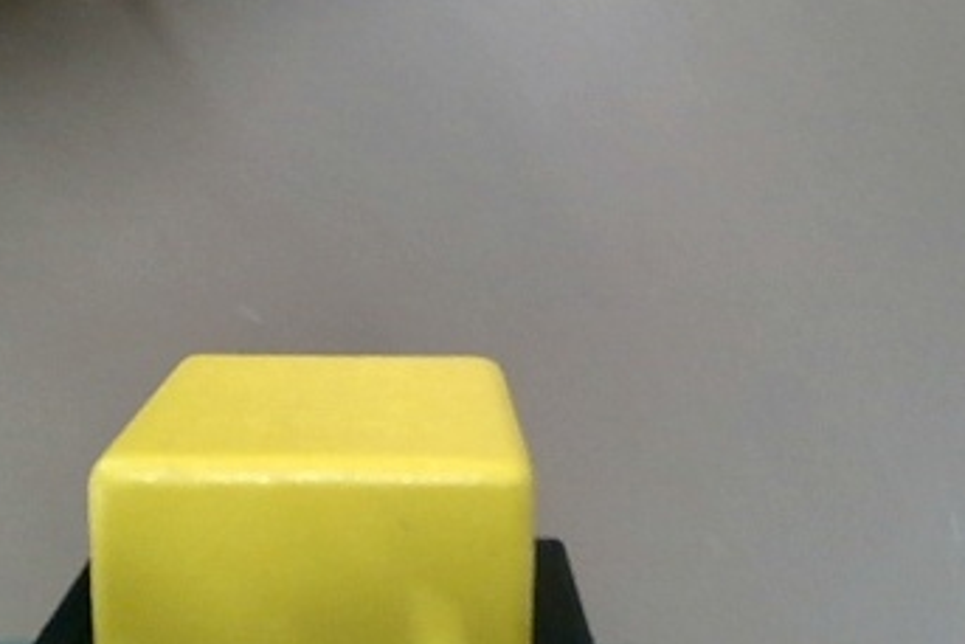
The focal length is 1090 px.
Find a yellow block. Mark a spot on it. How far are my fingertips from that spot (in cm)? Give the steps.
Where the fingertips would meet: pixel (340, 597), depth ≈ 16.4 cm
Yellow block: pixel (313, 535), depth ≈ 12.0 cm
Forward = object depth - fingertip depth = 12.0 - 16.4 = -4.4 cm
Right of the fingertips ≈ 0.0 cm
Down from the fingertips ≈ -2.3 cm
Distance = √(forward² + right² + down²) = √((-4.4)² + 0.0² + (-2.3)²) = 5.0 cm
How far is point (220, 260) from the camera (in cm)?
43.9
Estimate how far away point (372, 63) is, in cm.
43.3
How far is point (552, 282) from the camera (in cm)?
43.5
